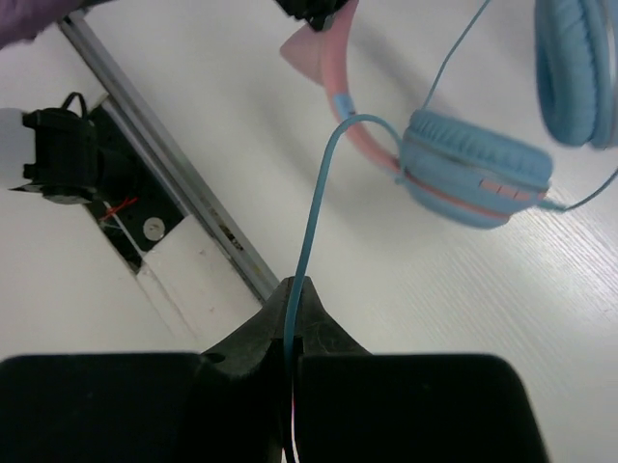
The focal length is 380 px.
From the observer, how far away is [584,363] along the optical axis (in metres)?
0.361

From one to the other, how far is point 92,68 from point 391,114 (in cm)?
40.8

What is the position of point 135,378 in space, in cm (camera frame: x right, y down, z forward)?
(-1.5, 1.2, 3.2)

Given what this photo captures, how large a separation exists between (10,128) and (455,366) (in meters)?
0.409

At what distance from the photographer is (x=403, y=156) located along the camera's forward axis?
232 millimetres

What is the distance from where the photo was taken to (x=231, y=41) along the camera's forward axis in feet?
1.509

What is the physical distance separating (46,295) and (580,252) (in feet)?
2.151

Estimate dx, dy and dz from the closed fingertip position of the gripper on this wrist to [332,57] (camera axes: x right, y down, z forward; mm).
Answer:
(19, -135, 99)

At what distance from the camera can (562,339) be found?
1.200 feet

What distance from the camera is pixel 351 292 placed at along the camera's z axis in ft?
1.375

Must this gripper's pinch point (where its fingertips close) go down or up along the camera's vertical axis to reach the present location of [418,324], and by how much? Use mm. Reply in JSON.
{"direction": "down", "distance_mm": 76}

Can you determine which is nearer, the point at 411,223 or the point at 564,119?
the point at 564,119

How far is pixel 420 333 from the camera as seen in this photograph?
40.0cm

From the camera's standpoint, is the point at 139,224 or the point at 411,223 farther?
the point at 139,224

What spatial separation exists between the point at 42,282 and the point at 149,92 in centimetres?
30.5

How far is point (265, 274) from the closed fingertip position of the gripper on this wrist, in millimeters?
301

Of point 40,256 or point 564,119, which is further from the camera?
point 40,256

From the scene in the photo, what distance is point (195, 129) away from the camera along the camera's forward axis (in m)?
0.472

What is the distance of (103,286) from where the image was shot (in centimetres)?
50.5

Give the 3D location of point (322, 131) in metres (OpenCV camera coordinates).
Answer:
(0.013, -0.116, 0.430)

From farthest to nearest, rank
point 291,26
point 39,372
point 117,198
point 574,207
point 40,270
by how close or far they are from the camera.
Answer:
1. point 40,270
2. point 117,198
3. point 291,26
4. point 574,207
5. point 39,372

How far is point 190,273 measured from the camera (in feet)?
1.535

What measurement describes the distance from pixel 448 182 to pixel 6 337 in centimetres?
64.1

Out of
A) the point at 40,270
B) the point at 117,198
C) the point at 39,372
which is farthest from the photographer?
the point at 40,270

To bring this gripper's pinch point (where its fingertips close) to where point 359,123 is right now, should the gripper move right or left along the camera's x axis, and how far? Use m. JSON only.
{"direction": "right", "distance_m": 0.038}

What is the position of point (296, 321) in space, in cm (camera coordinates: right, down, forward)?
(-0.4, 2.2, 9.7)

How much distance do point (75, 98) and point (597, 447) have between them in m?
0.720
